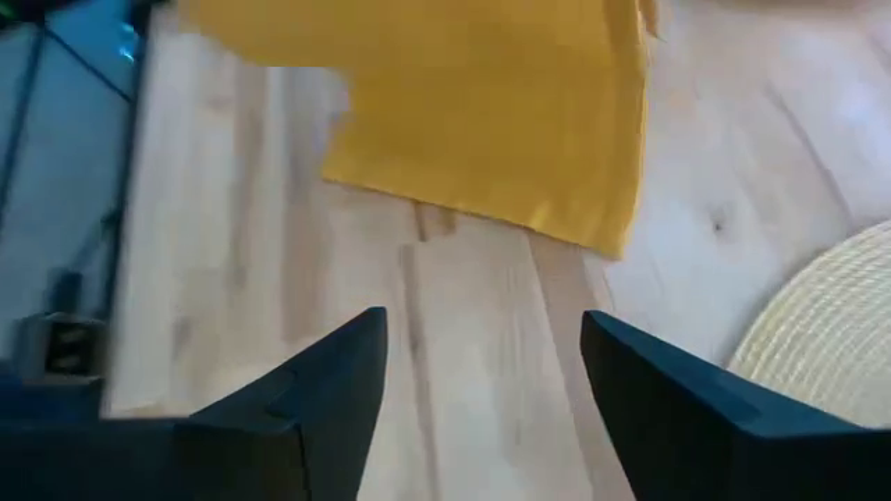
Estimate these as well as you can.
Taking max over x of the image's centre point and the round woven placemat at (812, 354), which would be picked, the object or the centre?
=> The object.
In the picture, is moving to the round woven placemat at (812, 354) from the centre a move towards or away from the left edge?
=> Away from.
